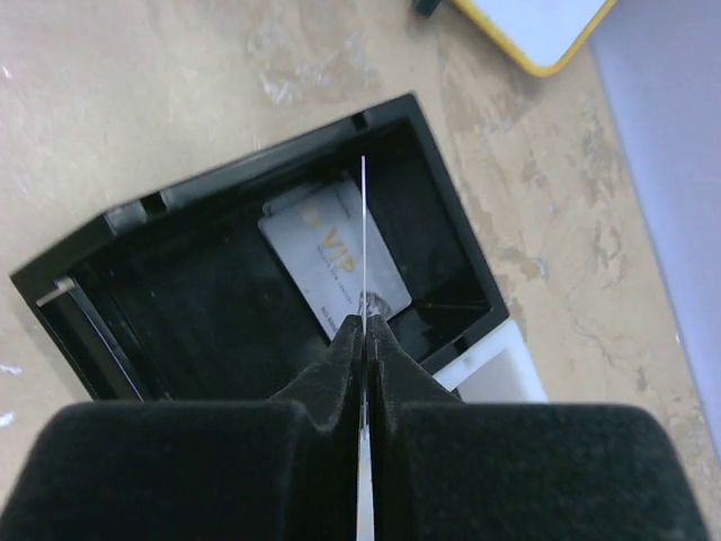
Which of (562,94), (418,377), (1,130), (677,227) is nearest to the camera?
(418,377)

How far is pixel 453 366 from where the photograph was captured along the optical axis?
207 mm

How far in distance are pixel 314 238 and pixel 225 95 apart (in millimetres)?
91

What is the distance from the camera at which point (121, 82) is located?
0.216 m

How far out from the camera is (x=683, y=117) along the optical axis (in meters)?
0.373

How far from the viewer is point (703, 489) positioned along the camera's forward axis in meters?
0.431

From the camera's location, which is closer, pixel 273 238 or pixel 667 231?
pixel 273 238

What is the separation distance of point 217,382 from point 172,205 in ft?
0.365

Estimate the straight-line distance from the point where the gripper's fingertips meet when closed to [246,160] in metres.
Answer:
0.076

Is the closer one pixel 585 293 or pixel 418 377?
pixel 418 377

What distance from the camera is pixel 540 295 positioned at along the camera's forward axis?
340mm

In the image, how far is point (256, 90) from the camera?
9.71 inches

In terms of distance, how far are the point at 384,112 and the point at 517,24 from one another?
169mm

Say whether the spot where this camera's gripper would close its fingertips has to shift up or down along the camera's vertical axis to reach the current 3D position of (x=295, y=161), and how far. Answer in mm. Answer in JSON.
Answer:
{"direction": "up", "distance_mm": 61}

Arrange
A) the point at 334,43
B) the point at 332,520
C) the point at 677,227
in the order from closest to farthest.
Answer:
the point at 332,520
the point at 334,43
the point at 677,227

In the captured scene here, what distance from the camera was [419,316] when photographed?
25.8 cm

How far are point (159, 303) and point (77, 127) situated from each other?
0.300ft

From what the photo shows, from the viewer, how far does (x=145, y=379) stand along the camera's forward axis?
0.613 feet

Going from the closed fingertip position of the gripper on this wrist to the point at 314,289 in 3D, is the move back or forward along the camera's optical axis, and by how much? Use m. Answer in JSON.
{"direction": "forward", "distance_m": 0.100}

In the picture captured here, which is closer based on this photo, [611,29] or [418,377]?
[418,377]

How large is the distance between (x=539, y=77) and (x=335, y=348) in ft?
1.078

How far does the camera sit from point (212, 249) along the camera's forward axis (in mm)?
231

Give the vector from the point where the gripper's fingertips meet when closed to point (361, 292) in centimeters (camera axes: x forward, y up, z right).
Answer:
(11.1, 0.6, -0.3)

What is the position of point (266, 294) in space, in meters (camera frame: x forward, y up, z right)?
(0.242, -0.010, -0.056)

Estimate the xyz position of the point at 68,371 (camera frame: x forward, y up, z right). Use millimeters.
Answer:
(203, -44, -139)

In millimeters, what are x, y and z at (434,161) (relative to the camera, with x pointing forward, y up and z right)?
(205, 53, 31)

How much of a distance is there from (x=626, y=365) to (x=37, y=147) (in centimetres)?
44.3
